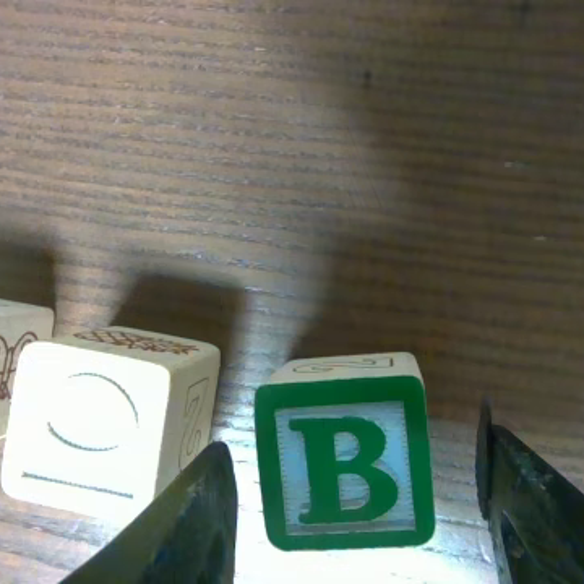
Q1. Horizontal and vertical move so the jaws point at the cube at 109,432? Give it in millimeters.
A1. Left: 42 mm and up: 8 mm.

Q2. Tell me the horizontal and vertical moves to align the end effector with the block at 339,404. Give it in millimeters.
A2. Left: 0 mm and up: 16 mm.

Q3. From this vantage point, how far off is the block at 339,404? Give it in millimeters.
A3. 90 mm.

